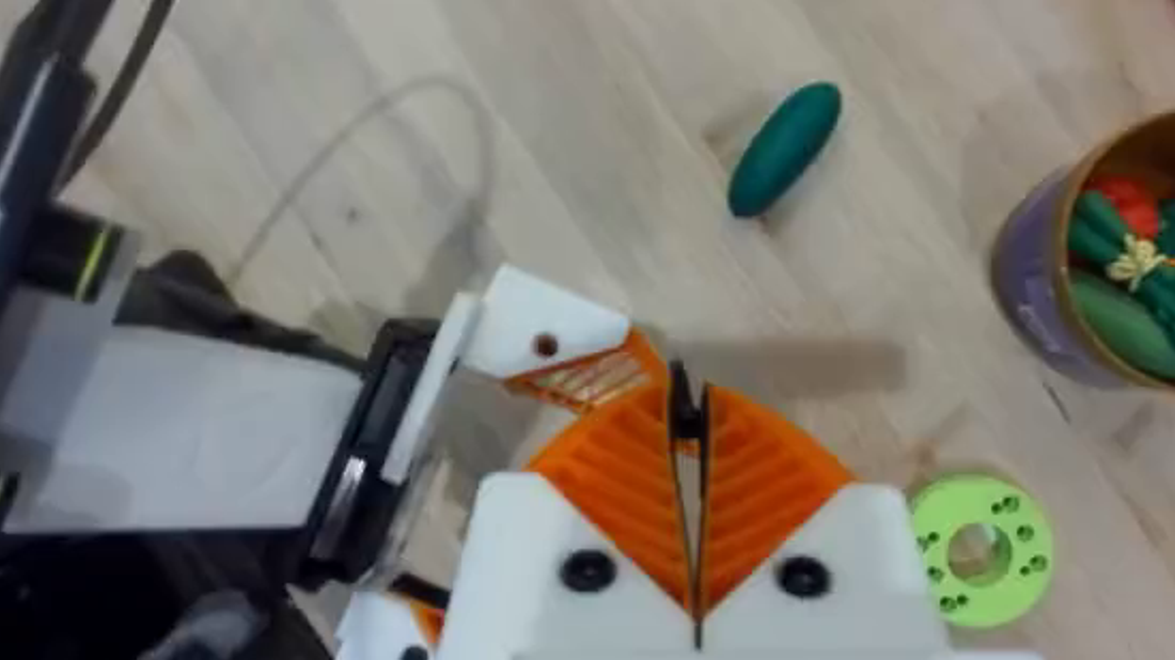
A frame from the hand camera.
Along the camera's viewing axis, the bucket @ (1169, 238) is 406 mm out.
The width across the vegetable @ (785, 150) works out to 34 mm.
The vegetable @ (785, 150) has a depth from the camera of 436 mm.
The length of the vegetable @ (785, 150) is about 92 mm.
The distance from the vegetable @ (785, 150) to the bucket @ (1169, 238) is 205 mm.
